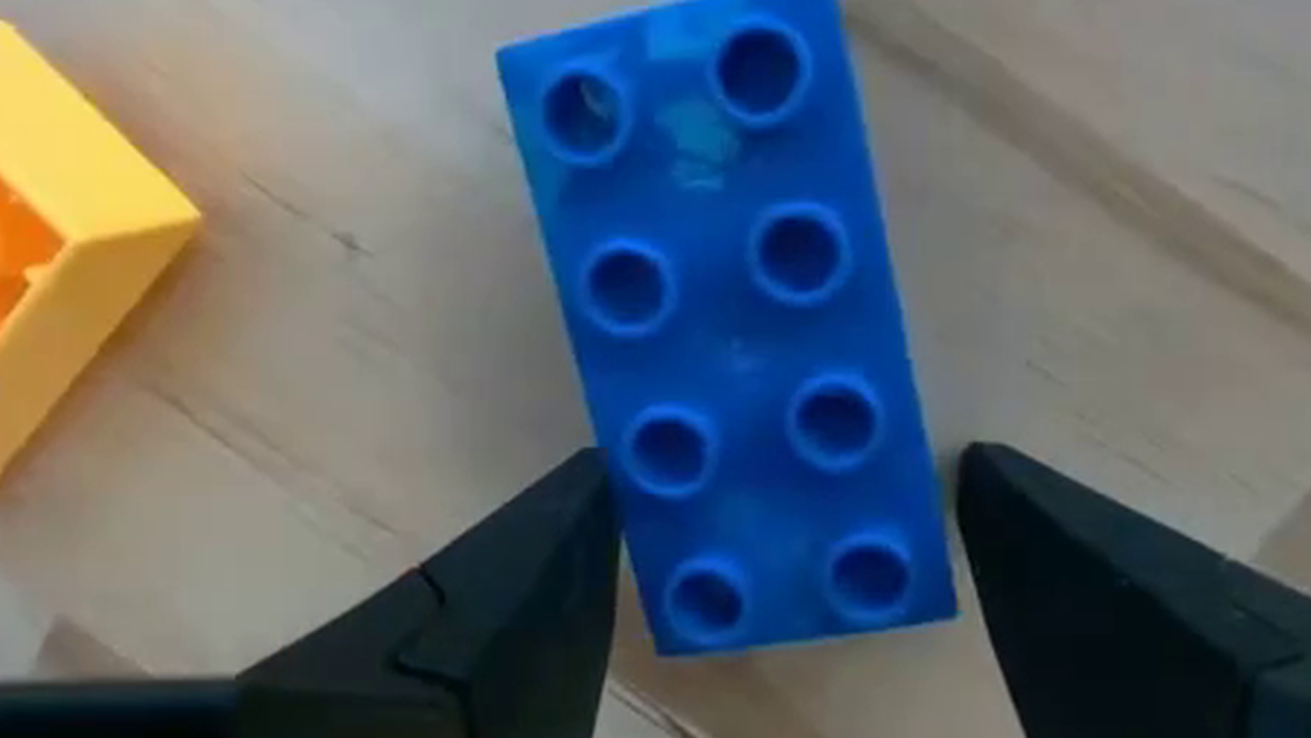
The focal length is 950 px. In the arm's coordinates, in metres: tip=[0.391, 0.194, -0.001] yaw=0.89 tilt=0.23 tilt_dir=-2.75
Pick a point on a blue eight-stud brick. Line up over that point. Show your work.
Blue eight-stud brick: at (731, 303)
Spot straight below the gripper: (807, 482)
Gap right in the image: about -0.006 m
Gap up in the image: about 0.025 m
Image right, in the arm's axes = (cos(yaw), sin(yaw)) = (cos(0.89), sin(0.89)) = (0.629, 0.777)
Image up, in the arm's axes = (-sin(yaw), cos(yaw)) = (-0.777, 0.629)
Move = gap right * image right + gap up * image up = -0.006 * (0.629, 0.777) + 0.025 * (-0.777, 0.629) = (-0.023, 0.011) m
Target = tip + move = (0.391, 0.194) + (-0.023, 0.011) = (0.368, 0.205) m
Distance to move = sqrt((-0.023)^2 + 0.011^2) = 0.025 m
Already lined up (within 0.02 m)? 0.025 >= 0.02, so no
